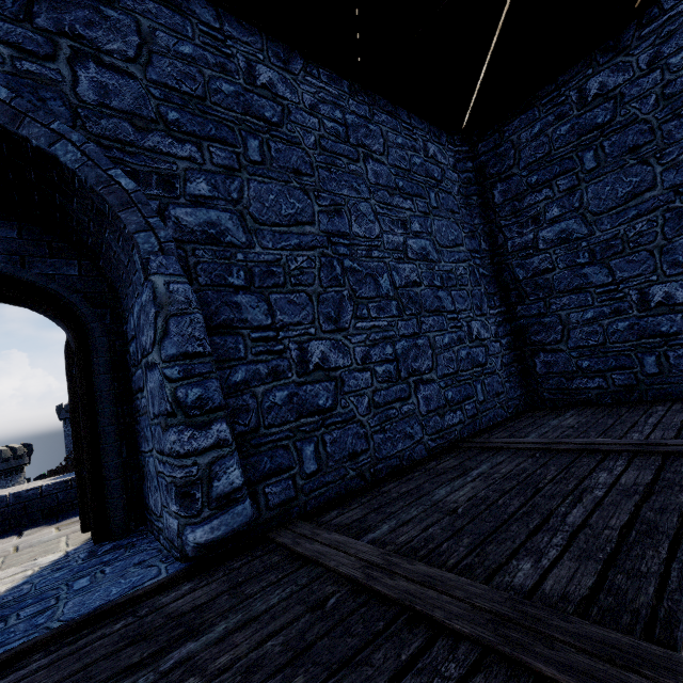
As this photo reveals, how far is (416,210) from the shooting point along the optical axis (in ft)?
19.1

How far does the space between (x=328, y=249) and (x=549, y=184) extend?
4.90m

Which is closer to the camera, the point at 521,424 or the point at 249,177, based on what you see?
the point at 249,177

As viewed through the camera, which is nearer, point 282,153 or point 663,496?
point 663,496

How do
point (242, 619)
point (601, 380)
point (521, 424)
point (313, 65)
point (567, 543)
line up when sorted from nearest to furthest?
point (242, 619), point (567, 543), point (313, 65), point (521, 424), point (601, 380)

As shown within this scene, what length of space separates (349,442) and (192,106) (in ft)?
13.2

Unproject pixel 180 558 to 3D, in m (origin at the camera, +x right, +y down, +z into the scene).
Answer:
(-1.30, 1.75, 2.76)

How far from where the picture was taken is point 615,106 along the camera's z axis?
5613 millimetres

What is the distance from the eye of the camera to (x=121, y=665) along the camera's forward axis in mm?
1785

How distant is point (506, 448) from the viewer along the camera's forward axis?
4.36m

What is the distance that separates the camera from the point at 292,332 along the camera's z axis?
3.77m

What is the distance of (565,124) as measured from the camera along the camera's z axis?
6.16 metres

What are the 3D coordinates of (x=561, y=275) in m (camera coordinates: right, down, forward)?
(4.11, -1.22, 6.36)

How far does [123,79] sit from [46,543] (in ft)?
16.6

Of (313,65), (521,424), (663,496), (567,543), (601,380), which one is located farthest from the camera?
(601,380)

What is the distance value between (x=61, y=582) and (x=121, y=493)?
0.80 m

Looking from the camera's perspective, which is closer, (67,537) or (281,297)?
(281,297)

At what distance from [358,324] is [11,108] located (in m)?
3.60

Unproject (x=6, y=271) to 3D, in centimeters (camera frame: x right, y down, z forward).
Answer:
(-327, -68, 334)

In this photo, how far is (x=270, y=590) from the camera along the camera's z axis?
7.24 ft

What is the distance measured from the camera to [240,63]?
4125 mm

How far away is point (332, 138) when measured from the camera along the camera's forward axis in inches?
192

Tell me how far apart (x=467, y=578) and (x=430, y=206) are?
5684 millimetres
